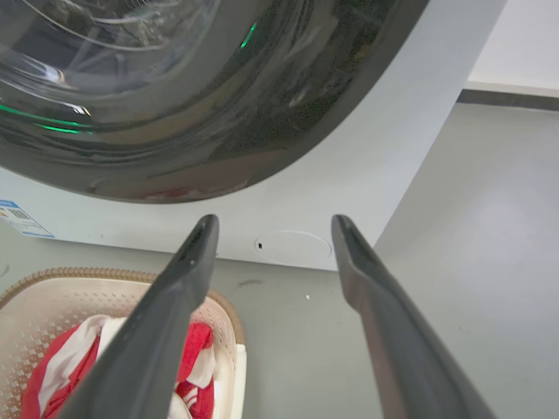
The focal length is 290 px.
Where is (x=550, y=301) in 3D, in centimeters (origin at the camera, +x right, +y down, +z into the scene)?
(45.1, 15.3, 47.7)

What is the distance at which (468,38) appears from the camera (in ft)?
0.600

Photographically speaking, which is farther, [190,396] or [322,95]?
[190,396]

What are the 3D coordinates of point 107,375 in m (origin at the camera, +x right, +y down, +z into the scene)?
(-0.039, 0.038, 0.064)

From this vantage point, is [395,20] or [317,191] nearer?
[395,20]

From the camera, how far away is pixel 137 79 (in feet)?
0.785

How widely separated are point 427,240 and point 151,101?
0.518 m

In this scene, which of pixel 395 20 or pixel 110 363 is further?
pixel 395 20

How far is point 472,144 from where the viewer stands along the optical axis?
2.354 ft

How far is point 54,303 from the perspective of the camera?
35.9 cm

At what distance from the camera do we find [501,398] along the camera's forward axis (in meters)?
0.391

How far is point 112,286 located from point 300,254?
252 millimetres

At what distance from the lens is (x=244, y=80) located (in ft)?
0.640

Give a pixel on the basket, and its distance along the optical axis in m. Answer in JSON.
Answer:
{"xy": [45, 291], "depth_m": 0.345}

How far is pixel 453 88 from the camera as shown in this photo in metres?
0.210

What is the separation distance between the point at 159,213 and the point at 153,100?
19.1 centimetres

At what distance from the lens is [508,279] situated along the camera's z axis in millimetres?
501

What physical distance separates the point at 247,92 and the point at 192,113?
0.181ft
